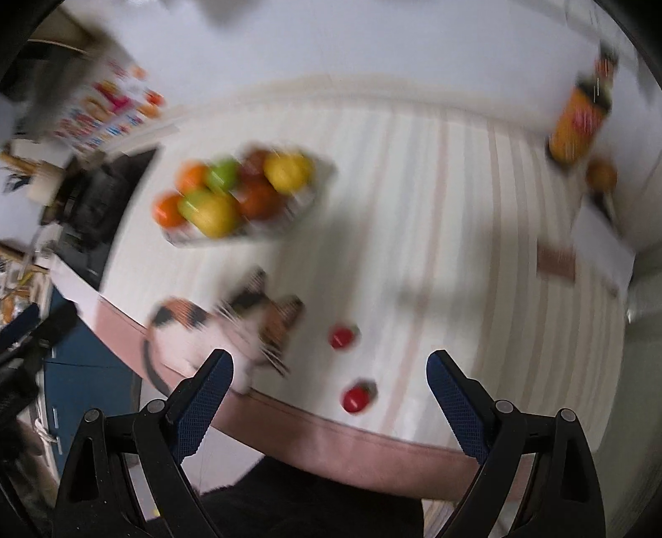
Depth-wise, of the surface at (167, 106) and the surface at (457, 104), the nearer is the surface at (457, 104).
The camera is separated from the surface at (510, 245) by 26.4 cm.
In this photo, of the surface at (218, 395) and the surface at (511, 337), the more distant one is the surface at (511, 337).
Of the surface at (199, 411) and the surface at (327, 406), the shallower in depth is the surface at (199, 411).
